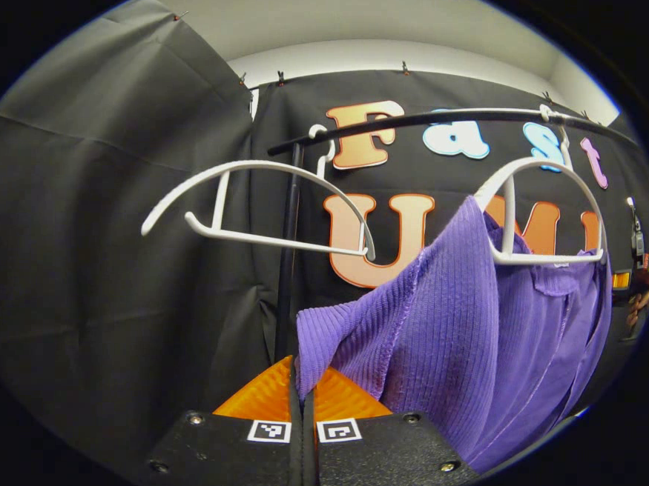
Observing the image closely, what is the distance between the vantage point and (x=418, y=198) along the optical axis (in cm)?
59.1

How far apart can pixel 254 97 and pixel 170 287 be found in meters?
0.933

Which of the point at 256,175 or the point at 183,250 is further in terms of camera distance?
the point at 256,175

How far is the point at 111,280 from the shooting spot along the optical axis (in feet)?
0.866

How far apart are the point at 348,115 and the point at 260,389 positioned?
83.1cm

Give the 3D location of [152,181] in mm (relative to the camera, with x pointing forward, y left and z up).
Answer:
(365, 337, 141)

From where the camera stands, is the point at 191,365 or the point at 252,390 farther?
the point at 191,365

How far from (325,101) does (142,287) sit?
2.796 feet

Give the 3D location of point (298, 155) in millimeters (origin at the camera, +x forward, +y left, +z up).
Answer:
(304, 34, 137)

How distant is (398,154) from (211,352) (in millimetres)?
793

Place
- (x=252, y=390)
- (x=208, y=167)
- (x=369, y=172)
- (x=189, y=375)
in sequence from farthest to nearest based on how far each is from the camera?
1. (x=369, y=172)
2. (x=208, y=167)
3. (x=189, y=375)
4. (x=252, y=390)

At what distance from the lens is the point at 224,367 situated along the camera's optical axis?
510mm

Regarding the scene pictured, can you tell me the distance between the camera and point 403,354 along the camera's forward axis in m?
0.116

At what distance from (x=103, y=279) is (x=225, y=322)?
360 millimetres

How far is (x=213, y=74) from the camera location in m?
0.527

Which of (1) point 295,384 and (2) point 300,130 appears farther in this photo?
(2) point 300,130

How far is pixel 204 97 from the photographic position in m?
0.499

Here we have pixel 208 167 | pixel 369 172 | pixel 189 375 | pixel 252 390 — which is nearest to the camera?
pixel 252 390

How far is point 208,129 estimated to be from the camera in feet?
1.753

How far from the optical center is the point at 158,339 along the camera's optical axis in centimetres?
33.9

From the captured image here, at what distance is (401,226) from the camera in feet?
1.970

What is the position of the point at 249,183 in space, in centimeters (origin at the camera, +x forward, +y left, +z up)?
(73.5, 24.5, 22.6)

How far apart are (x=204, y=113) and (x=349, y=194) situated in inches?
19.50
